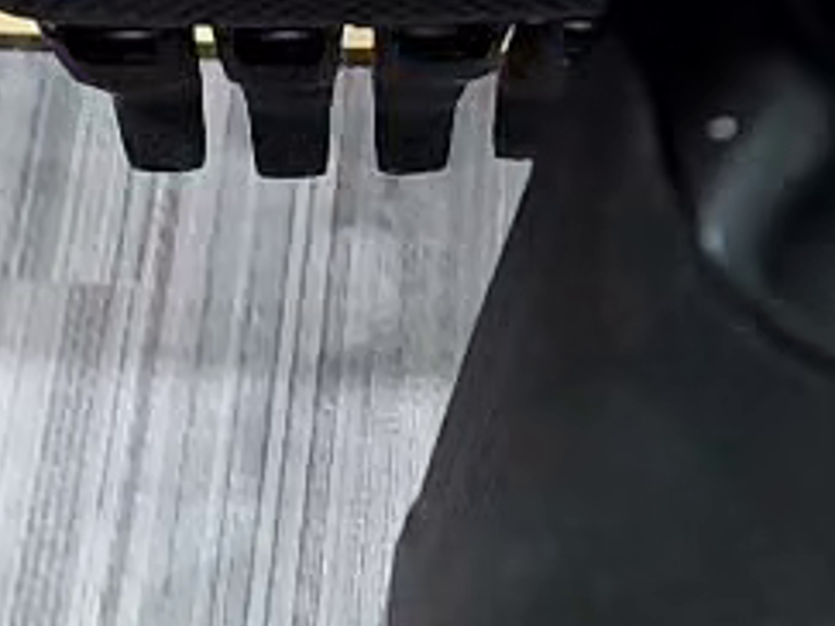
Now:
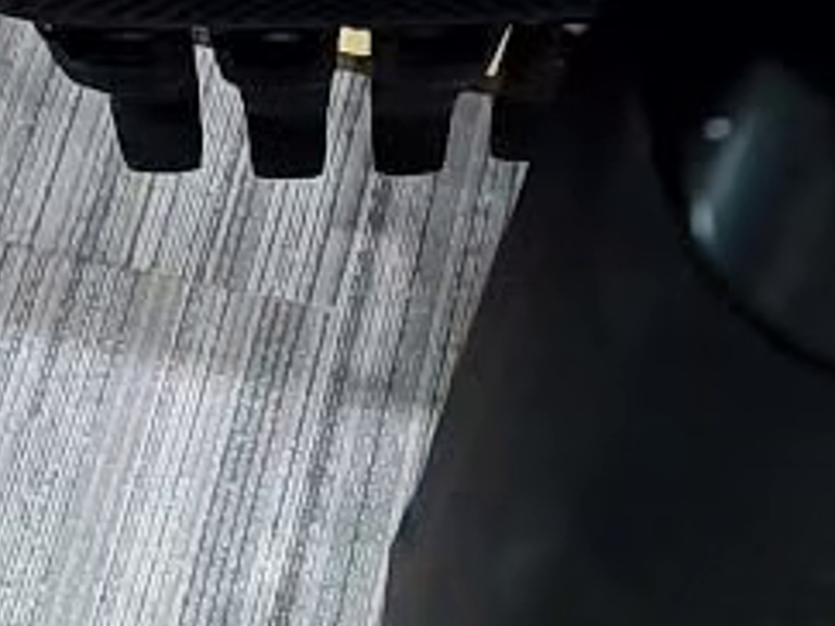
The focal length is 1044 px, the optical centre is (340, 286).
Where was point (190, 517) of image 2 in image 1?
[15, 504]
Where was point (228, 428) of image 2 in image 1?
[45, 414]
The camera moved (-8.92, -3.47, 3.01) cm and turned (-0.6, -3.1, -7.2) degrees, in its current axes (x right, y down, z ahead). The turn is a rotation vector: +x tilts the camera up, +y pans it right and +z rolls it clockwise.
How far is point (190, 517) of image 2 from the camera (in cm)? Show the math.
Same point in image 1: (15, 504)
Lens distortion: small
With the camera's turn undone = (15, 504) rotated by (0.6, 3.1, 7.2) degrees = (53, 451)
Disparity in x = 53 - 190 = -137 px
Pixels from centre = 53 - 340 = -287 px
Depth = (focal length · move right - pixels from centre · move ahead) / disparity = (1044 · (-8.92) - (-287) · 3.01) / (-137) = (-9312.48 - (-863.87)) / (-137) = -8448.61 / (-137) = 61.7 cm
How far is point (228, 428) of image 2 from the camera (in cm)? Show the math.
Same point in image 1: (45, 414)
Lens distortion: small
With the camera's turn undone = (45, 414) rotated by (0.6, 3.1, 7.2) degrees = (93, 367)
Disparity in x = 93 - 228 = -135 px
Pixels from centre = 93 - 340 = -247 px
Depth = (focal length · move right - pixels from centre · move ahead) / disparity = (1044 · (-8.92) - (-247) · 3.01) / (-135) = (-9312.48 - (-743.47)) / (-135) = -8569.01 / (-135) = 63.5 cm
